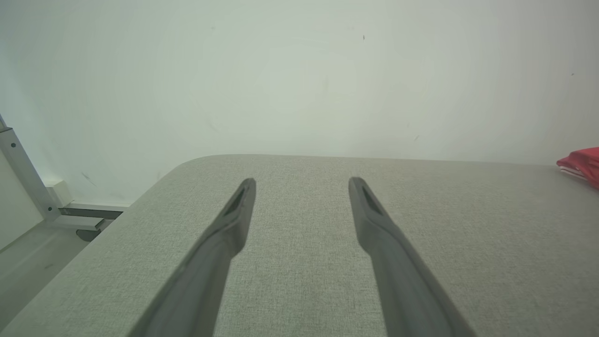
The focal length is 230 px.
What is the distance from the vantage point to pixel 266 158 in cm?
49.6

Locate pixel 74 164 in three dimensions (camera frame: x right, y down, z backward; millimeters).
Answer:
(-748, -47, -710)

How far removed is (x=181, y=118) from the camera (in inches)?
24.89

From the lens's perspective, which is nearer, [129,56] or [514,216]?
[514,216]

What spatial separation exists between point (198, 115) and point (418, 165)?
571 mm

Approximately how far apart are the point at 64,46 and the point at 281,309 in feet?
2.76

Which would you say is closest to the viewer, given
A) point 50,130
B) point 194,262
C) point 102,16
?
point 194,262

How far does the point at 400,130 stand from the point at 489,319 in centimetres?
52.4

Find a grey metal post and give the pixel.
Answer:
(18, 172)

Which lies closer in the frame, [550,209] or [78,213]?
[550,209]

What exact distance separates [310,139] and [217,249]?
59.7cm

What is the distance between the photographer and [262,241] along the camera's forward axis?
27.2 cm

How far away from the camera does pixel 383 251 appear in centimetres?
7.2

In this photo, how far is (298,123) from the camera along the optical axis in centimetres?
63.3

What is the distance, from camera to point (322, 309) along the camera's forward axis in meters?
0.21

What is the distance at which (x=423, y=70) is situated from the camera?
563 mm

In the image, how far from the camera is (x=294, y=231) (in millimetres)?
283

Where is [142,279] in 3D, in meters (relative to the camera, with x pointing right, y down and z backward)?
(-0.168, 0.107, -0.233)
